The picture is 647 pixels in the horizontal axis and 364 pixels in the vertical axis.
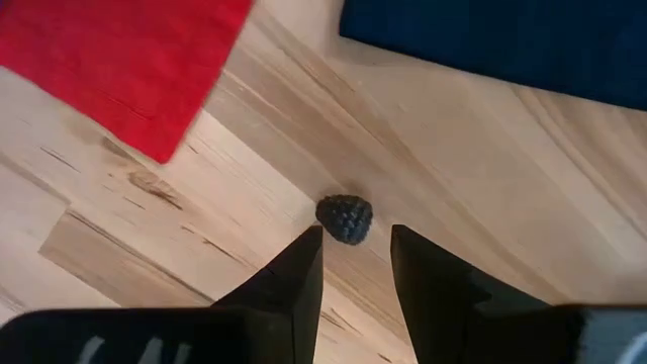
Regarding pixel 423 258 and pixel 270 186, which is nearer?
pixel 423 258

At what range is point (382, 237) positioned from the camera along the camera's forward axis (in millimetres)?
171

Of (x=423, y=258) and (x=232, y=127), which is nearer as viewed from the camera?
(x=423, y=258)

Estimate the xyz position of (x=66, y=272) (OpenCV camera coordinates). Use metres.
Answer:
(-0.152, 0.051, 0.186)

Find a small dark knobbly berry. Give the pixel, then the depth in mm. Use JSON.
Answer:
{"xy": [345, 218], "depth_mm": 150}

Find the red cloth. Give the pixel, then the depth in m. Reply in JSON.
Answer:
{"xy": [122, 61], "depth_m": 0.144}

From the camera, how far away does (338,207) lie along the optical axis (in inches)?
5.98

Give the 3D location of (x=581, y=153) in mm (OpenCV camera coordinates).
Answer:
(118, -14, 152)

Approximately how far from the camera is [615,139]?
0.149m

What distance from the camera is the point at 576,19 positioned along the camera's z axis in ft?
0.427

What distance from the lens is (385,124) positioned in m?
0.151

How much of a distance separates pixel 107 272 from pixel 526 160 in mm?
230

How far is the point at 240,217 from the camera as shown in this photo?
0.170 meters

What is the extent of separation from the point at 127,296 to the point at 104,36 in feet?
0.463

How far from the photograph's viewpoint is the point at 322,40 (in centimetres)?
13.9

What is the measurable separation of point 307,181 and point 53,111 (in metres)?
0.125

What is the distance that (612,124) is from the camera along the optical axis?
0.483 feet

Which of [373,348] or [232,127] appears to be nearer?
[232,127]

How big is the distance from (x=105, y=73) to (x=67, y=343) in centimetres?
14.8
